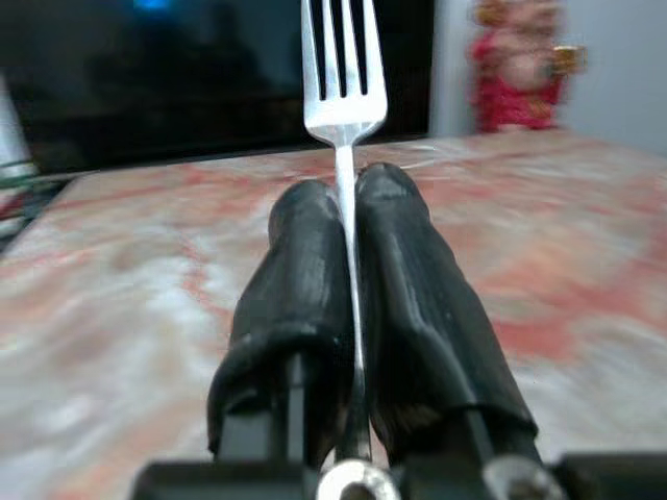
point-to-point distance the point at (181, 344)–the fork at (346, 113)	9.5 inches
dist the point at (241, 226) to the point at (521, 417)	17.2 inches
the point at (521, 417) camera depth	2.7 inches
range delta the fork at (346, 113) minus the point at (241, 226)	-14.4 inches
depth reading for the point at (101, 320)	13.0 inches
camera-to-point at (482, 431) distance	2.6 inches
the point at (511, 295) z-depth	13.3 inches
